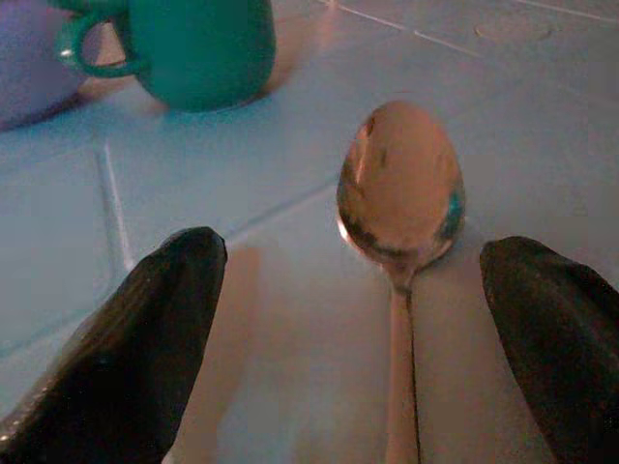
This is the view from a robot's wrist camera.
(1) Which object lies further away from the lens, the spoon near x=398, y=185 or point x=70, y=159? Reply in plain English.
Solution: Point x=70, y=159 is farther.
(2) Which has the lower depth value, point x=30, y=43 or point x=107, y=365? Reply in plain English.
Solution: Point x=107, y=365 is closest.
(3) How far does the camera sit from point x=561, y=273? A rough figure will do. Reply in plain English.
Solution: I'd estimate 74 millimeters.
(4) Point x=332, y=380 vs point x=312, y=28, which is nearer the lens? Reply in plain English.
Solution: Point x=332, y=380 is in front.
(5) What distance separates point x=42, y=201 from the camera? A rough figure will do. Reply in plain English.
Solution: It's roughly 146 millimeters from the lens.
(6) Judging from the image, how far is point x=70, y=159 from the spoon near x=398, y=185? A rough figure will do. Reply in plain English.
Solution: It comes to 142 millimeters.
